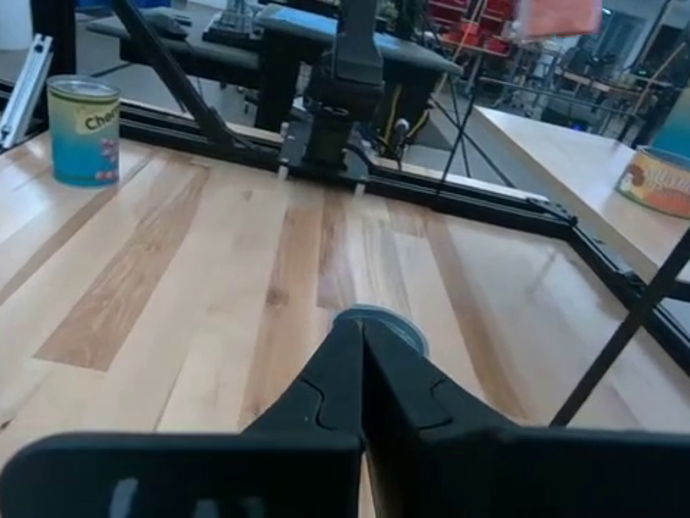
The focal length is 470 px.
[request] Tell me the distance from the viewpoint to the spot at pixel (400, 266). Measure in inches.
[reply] Roughly 19.6 in.
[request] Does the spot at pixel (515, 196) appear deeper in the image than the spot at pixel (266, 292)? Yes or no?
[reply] Yes.
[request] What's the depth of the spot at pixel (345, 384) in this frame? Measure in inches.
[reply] Roughly 2.8 in.
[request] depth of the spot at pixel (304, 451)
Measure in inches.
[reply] Roughly 1.4 in.
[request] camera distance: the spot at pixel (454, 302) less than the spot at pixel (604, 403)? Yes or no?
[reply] No.
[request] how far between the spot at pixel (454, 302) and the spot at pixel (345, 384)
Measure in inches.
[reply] Roughly 16.0 in.
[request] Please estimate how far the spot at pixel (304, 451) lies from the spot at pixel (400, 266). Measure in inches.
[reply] Roughly 18.4 in.
